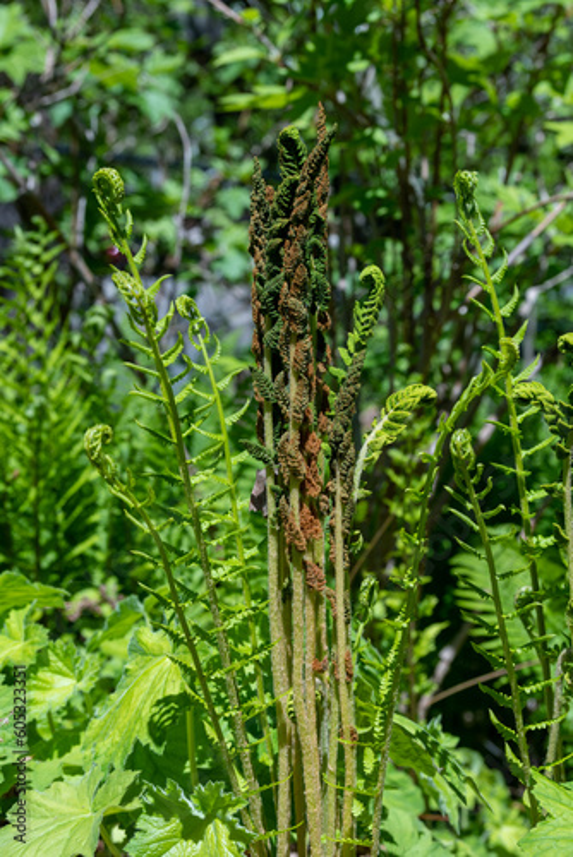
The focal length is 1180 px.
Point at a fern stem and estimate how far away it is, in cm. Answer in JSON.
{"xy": [203, 564], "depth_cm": 84.1}
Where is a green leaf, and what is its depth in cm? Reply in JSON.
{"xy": [134, 698], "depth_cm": 98.4}
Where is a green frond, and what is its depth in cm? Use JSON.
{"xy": [367, 309], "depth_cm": 87.2}
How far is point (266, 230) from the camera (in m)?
0.880
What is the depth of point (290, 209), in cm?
86.8
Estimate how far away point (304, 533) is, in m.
0.861
